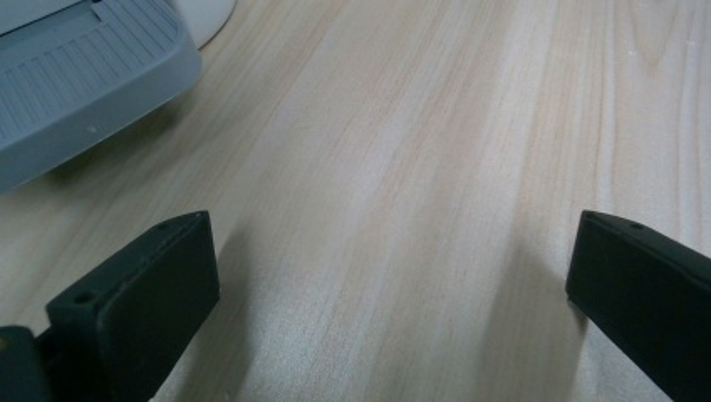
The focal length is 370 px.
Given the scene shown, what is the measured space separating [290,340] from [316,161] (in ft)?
0.17

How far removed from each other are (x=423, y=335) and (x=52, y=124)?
0.10 m

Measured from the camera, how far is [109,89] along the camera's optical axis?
0.278 ft

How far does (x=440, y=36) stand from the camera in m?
0.14

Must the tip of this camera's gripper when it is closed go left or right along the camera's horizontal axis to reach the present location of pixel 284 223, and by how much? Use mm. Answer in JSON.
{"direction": "left", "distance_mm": 30}

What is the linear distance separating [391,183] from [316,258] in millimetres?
33

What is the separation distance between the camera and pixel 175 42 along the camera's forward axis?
0.298 feet

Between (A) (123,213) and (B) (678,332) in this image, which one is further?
(A) (123,213)

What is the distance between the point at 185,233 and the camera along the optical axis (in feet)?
0.24

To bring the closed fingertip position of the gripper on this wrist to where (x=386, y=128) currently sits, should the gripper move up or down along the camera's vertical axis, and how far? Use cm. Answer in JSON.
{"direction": "up", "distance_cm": 3.2}

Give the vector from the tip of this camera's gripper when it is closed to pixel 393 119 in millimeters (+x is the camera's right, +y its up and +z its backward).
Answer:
(3, 35, -9)

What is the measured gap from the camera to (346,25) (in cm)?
14.5

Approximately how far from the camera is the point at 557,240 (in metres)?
0.10

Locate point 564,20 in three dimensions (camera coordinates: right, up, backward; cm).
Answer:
(8.6, 7.5, -15.0)

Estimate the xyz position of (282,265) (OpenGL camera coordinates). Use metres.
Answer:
(-0.020, -0.018, -0.099)

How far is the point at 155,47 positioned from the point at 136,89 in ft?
0.04

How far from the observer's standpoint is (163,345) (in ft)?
0.21

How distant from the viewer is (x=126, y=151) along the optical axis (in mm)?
116

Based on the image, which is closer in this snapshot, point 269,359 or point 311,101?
point 269,359

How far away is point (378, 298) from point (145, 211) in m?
0.07

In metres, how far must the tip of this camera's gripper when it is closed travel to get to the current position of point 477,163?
0.04

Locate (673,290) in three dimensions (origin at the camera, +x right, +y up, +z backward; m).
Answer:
(0.054, -0.015, -0.061)

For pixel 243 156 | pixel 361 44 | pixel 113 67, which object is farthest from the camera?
pixel 361 44

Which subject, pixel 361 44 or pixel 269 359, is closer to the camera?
pixel 269 359

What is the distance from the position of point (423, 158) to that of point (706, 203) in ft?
0.28

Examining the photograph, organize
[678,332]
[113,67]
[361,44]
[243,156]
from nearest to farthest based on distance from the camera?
[678,332]
[113,67]
[243,156]
[361,44]

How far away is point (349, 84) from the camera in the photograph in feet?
0.43
